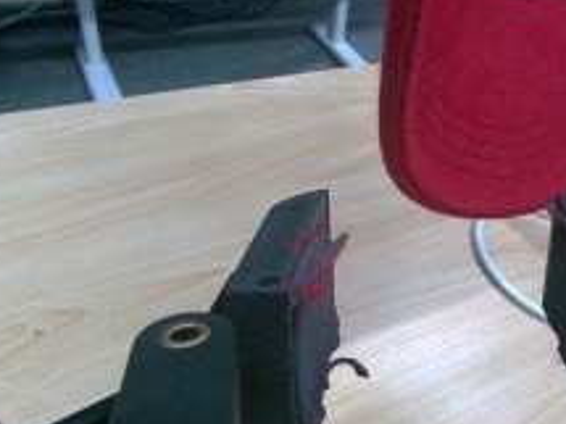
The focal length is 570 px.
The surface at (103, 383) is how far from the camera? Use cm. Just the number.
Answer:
26.5
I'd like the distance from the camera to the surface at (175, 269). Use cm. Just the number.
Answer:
31.9
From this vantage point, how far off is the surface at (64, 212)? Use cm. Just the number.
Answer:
35.0
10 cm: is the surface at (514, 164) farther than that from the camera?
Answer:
yes
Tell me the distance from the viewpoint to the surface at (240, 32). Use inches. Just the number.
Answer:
74.8
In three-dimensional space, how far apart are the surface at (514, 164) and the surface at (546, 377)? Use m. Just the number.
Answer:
0.153
